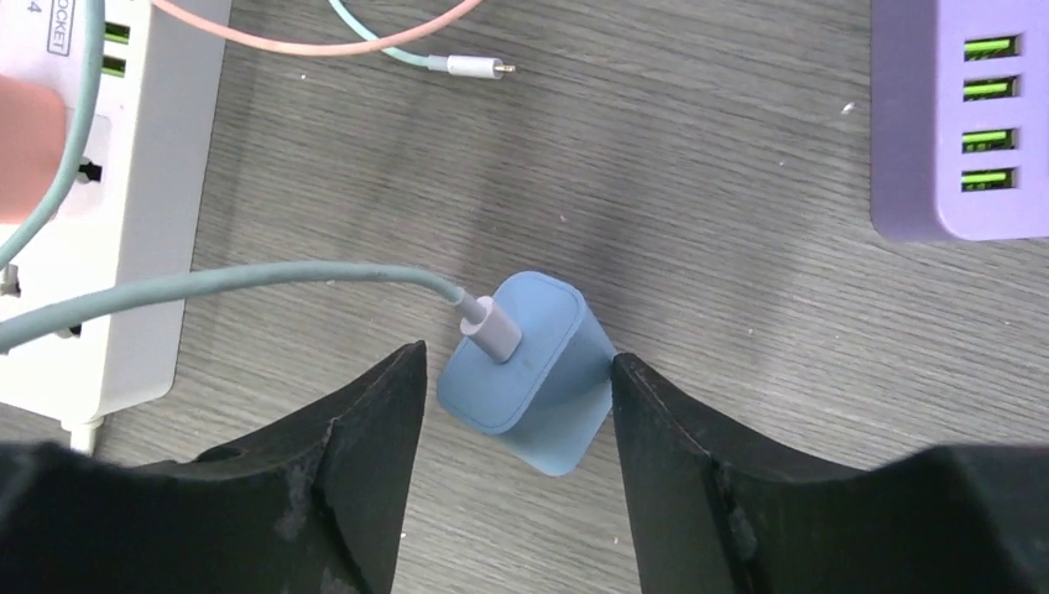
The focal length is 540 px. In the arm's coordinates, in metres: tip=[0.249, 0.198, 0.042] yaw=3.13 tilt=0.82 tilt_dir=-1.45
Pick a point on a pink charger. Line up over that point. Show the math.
Pink charger: at (31, 104)
Where the gripper would land: (516, 359)
Offset right in the image ≈ -0.135 m
Offset up in the image ≈ 0.070 m
Image right, in the arm's axes = (cos(yaw), sin(yaw)) = (cos(3.13), sin(3.13)) = (-1.000, 0.012)
Image up, in the arm's axes = (-sin(yaw), cos(yaw)) = (-0.012, -1.000)
Move = offset right × image right + offset up × image up = -0.135 × (-1.000, 0.012) + 0.070 × (-0.012, -1.000) = (0.134, -0.072) m
Target = tip + move = (0.249, 0.198) + (0.134, -0.072) = (0.383, 0.126) m
Length of the move = √(0.134² + (-0.072)²) = 0.152 m
Lined up before moving (within 0.02 m)? 0.152 ≥ 0.02, so no
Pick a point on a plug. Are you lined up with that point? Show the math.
Plug: at (530, 399)
Where the gripper would land: (516, 359)
Offset right in the image ≈ 0.007 m
Offset up in the image ≈ -0.005 m
Image right, in the arm's axes = (cos(yaw), sin(yaw)) = (cos(3.13), sin(3.13)) = (-1.000, 0.012)
Image up, in the arm's axes = (-sin(yaw), cos(yaw)) = (-0.012, -1.000)
Move = offset right × image right + offset up × image up = 0.007 × (-1.000, 0.012) + (-0.005) × (-0.012, -1.000) = (-0.007, 0.005) m
Target = tip + move = (0.249, 0.198) + (-0.007, 0.005) = (0.242, 0.203) m
Length of the move = √((-0.007)² + 0.005²) = 0.009 m
Lined up (within 0.02 m)? 0.009 < 0.02, so yes
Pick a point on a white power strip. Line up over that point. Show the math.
White power strip: at (114, 240)
Where the gripper would land: (516, 359)
Offset right in the image ≈ -0.123 m
Offset up in the image ≈ 0.034 m
Image right, in the arm's axes = (cos(yaw), sin(yaw)) = (cos(3.13), sin(3.13)) = (-1.000, 0.012)
Image up, in the arm's axes = (-sin(yaw), cos(yaw)) = (-0.012, -1.000)
Move = offset right × image right + offset up × image up = -0.123 × (-1.000, 0.012) + 0.034 × (-0.012, -1.000) = (0.123, -0.035) m
Target = tip + move = (0.249, 0.198) + (0.123, -0.035) = (0.372, 0.163) m
Length of the move = √(0.123² + (-0.035)²) = 0.128 m
Lined up before moving (within 0.02 m)? 0.128 ≥ 0.02, so no
